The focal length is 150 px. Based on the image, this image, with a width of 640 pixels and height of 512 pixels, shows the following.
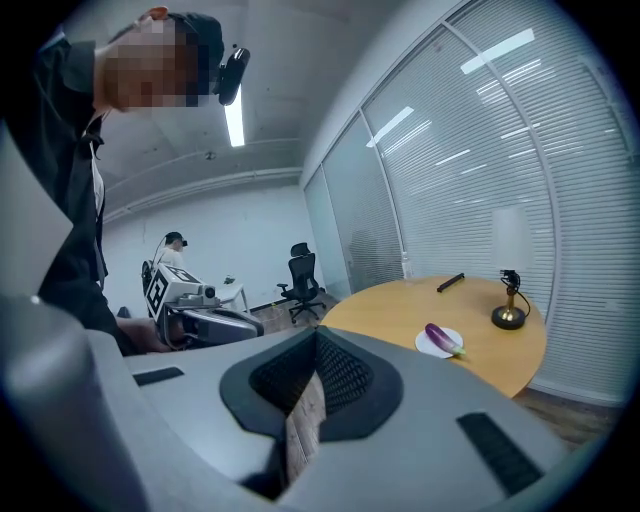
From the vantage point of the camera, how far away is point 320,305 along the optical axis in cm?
263.0

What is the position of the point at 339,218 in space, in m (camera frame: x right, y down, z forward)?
(0.282, -0.515, 2.152)

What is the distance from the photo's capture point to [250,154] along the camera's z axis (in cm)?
281.3

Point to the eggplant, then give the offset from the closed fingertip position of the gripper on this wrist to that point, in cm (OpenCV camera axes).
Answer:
[440, 337], offset (38.1, 20.8, 25.2)

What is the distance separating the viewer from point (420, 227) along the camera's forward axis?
41.13 inches

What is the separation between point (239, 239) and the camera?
9.727ft

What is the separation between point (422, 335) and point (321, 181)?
8.107 ft

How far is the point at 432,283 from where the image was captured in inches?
32.69

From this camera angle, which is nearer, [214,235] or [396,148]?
[396,148]

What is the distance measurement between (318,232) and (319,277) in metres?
1.045

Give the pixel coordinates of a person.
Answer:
(172, 245)

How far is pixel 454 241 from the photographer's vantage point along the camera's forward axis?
812 mm

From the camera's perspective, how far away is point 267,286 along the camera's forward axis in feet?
10.212

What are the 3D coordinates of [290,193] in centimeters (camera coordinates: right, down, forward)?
(-68.7, -139.9, 332.2)

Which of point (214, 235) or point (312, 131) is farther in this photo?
point (214, 235)

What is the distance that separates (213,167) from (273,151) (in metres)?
1.372

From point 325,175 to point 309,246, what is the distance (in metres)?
1.623

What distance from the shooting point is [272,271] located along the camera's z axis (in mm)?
3152

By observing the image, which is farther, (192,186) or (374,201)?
(192,186)
